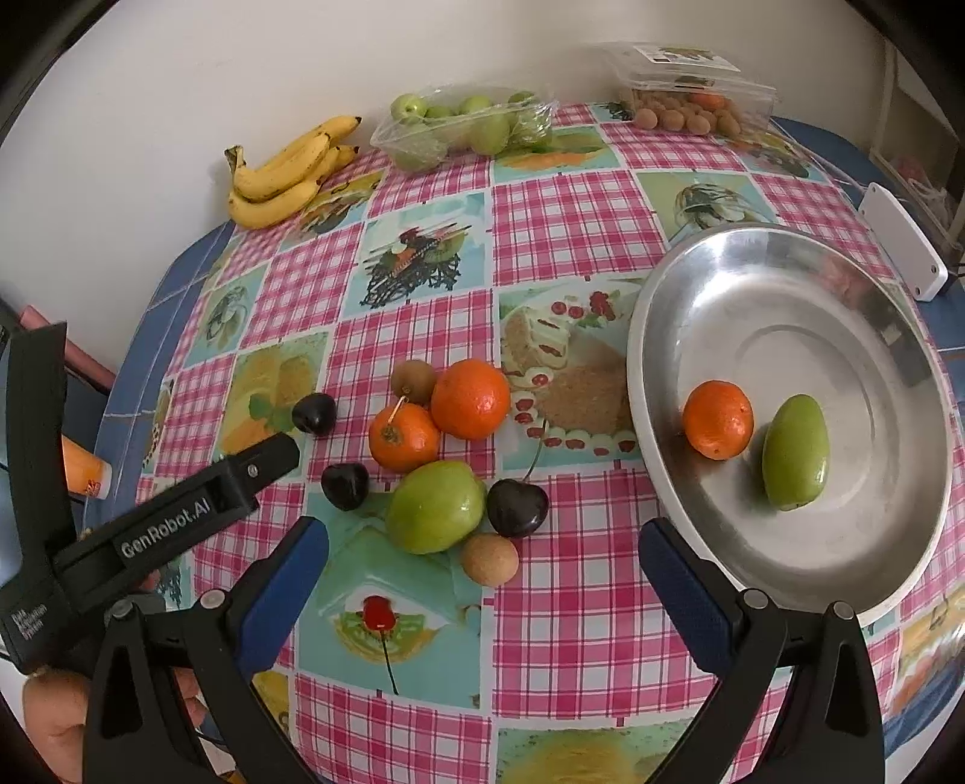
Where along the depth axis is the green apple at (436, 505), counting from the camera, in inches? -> approximately 6.1 inches
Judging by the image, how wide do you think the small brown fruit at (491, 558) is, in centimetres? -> approximately 2.6 centimetres
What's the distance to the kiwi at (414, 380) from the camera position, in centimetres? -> approximately 19.7 centimetres
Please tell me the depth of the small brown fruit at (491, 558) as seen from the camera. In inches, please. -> approximately 5.9 inches
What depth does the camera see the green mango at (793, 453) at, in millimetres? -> approximately 119 millimetres
